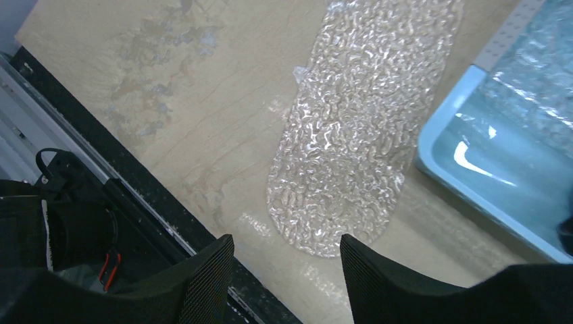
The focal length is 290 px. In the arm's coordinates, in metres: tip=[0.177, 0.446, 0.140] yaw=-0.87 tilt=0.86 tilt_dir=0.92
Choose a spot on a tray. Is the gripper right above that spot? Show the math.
Tray: at (481, 150)
Spot straight below the gripper: (322, 218)
Error right in the picture ≈ 0.135 m
Error up in the picture ≈ 0.058 m
Picture right, in the arm's axes = (cos(yaw), sin(yaw)) = (cos(-0.87), sin(-0.87)) = (0.645, -0.764)
Picture up, in the arm's axes = (-sin(yaw), cos(yaw)) = (0.764, 0.645)
Move = error right * picture right + error up * picture up = 0.135 * (0.645, -0.764) + 0.058 * (0.764, 0.645) = (0.131, -0.066) m
Goal = tip + move = (0.177, 0.446) + (0.131, -0.066) = (0.308, 0.380) m
Length of the move = sqrt(0.131^2 + (-0.066)^2) = 0.147 m
Lined up (within 0.02 m)? 0.147 >= 0.02, so no
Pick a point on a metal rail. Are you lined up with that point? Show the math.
Metal rail: at (13, 128)
Spot straight below the gripper: (322, 218)
Error right in the picture ≈ -0.382 m
Error up in the picture ≈ 0.105 m
Picture right, in the arm's axes = (cos(yaw), sin(yaw)) = (cos(-0.87), sin(-0.87)) = (0.645, -0.764)
Picture up, in the arm's axes = (-sin(yaw), cos(yaw)) = (0.764, 0.645)
Move = error right * picture right + error up * picture up = -0.382 * (0.645, -0.764) + 0.105 * (0.764, 0.645) = (-0.166, 0.360) m
Goal = tip + move = (0.177, 0.446) + (-0.166, 0.360) = (0.011, 0.806) m
Length of the move = sqrt((-0.166)^2 + 0.360^2) = 0.396 m
Lined up (within 0.02 m)? 0.396 >= 0.02, so no
